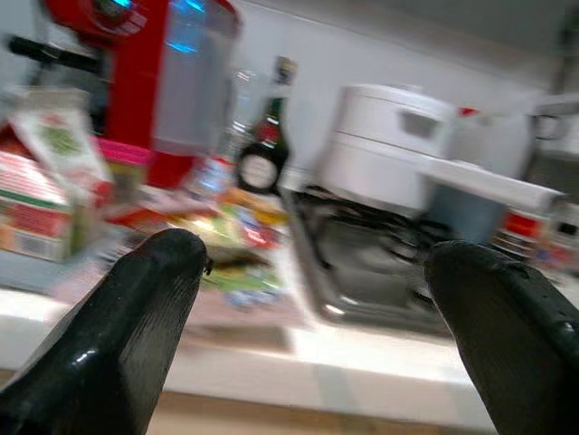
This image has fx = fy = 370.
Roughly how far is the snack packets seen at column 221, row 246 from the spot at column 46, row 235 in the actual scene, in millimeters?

118

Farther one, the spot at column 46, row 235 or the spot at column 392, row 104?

spot at column 392, row 104

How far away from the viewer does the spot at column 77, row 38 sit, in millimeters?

492

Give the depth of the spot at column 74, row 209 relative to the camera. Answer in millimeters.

252

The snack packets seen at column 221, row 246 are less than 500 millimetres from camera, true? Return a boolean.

True

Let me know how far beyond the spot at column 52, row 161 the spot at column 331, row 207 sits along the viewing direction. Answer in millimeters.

350

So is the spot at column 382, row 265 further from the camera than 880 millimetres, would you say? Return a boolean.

False

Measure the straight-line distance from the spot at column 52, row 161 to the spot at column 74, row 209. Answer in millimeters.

35

